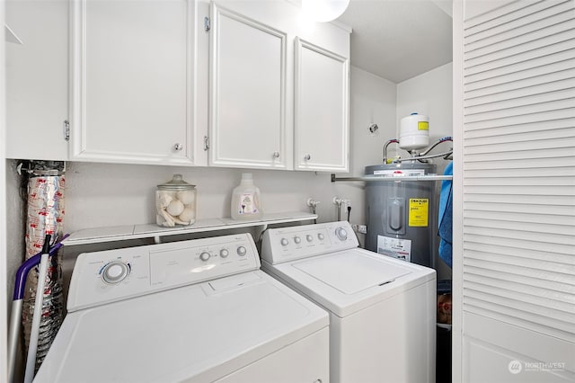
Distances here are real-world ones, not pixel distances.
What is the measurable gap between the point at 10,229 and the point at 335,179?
1.82m

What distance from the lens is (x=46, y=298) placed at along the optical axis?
0.93 m

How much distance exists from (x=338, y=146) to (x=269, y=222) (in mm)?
713

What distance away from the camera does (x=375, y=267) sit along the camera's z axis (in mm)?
1329

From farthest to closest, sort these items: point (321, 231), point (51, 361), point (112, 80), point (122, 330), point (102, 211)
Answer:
point (321, 231), point (102, 211), point (112, 80), point (122, 330), point (51, 361)

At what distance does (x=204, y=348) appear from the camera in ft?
2.27

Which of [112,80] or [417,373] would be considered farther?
[417,373]

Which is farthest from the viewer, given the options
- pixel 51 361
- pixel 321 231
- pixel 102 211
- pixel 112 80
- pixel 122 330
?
pixel 321 231

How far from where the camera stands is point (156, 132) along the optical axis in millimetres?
1083

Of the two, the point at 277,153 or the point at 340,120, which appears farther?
the point at 340,120

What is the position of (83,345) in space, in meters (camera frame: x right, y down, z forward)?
(-0.60, 0.46, 0.70)

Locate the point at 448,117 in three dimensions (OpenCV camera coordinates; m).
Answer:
(1.40, -0.64, 2.06)

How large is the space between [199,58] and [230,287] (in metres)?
1.10

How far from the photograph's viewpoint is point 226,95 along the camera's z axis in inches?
48.5

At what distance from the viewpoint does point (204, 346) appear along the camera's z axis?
699 mm

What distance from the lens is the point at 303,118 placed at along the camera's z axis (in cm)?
149

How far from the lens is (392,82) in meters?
2.43

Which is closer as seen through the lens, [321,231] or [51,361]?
[51,361]

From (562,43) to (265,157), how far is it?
4.09 ft

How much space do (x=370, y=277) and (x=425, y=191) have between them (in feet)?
3.16

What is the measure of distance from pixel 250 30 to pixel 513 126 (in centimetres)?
130

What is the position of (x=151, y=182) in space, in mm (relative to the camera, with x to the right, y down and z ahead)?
(-740, -46, 1289)

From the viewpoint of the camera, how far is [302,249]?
1.45 meters
